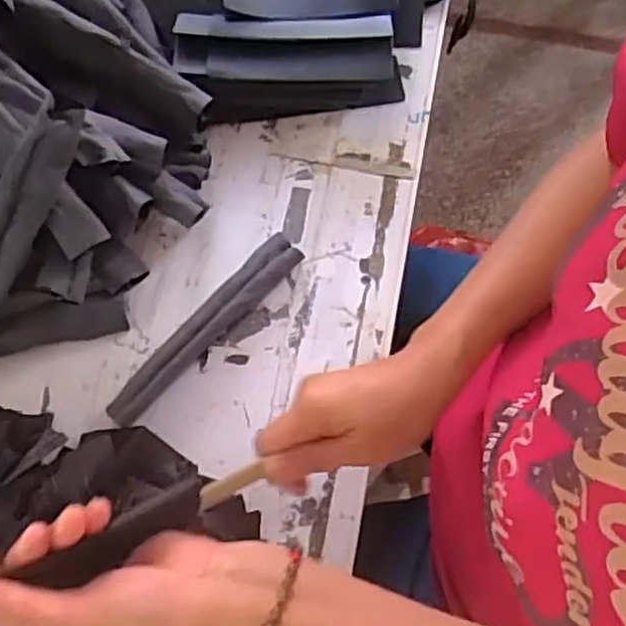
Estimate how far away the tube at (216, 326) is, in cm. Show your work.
Edges: (290, 244), (113, 421)
Real size ≈ 18.9 cm
Size in pixels = sqrt((290 - 113)^2 + (421 - 244)^2) = 250 px
Focal length ≈ 730 px
Distance = focal length * real size / size in pixels = 730 * 18.9 / 250 = 55.2 cm
